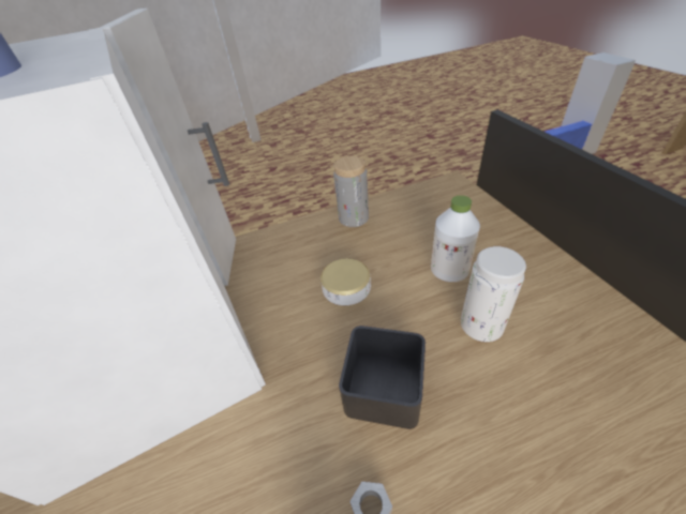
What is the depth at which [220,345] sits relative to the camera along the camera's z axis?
0.404 meters

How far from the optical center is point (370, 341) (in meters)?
0.496

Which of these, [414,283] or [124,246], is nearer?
[124,246]

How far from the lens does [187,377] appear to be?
0.408 metres

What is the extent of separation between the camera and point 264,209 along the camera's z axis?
246.8cm

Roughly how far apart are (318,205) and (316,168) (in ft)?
1.696

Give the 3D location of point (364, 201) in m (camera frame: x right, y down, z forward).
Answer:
(0.044, -0.111, 0.709)

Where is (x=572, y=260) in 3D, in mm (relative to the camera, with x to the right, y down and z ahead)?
(407, 7, 623)

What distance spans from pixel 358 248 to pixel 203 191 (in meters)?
0.300

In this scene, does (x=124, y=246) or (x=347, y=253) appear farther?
(x=347, y=253)

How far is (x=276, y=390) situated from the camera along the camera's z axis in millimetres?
492

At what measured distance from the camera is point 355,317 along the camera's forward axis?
22.54 inches

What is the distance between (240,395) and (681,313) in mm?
691

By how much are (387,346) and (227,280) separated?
0.327 metres

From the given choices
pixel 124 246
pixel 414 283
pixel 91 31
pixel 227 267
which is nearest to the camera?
pixel 124 246

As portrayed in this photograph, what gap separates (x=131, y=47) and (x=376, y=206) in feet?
1.699

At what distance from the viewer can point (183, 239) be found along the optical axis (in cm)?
30.6

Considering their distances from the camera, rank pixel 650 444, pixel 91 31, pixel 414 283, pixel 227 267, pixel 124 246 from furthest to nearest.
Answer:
pixel 227 267 > pixel 414 283 > pixel 650 444 > pixel 91 31 > pixel 124 246

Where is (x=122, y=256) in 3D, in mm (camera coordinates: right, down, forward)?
(-181, 0, 288)

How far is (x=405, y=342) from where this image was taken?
47.9 cm

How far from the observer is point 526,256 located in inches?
25.19

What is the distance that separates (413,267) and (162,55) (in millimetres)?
512
